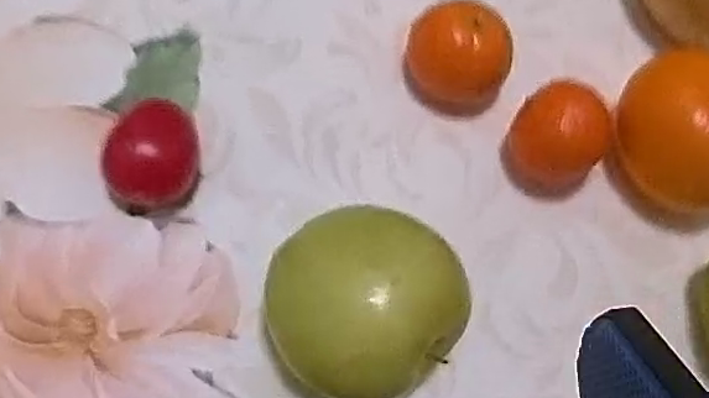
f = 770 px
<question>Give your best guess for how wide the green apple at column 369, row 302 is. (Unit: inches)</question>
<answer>I'd put it at 2.2 in.</answer>
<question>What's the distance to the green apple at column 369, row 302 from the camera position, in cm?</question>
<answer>It's about 18.2 cm away.</answer>
